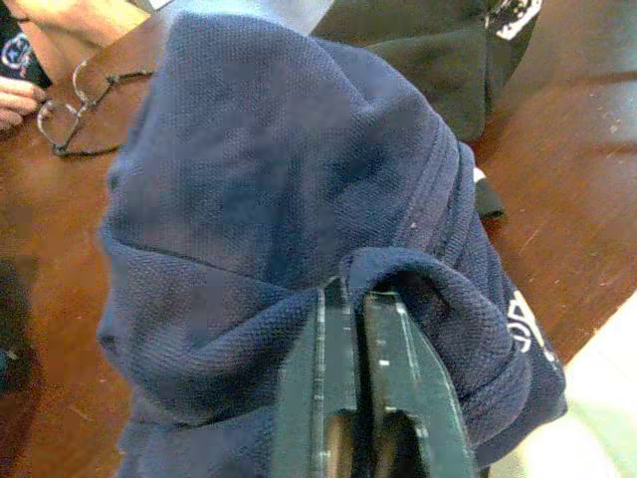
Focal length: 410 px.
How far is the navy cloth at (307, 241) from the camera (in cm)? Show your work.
Real size ≈ 10.8 cm
Edges: (105, 249), (485, 234)
Size in pixels = √((485 − 105)² + (249 − 234)²) = 380 px
Distance from the camera = focal length × real size / size in pixels = 410 × 10.8 / 380 = 11.7 cm
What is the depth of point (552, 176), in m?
0.25
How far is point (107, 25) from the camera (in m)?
0.62
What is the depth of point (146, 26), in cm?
60.6
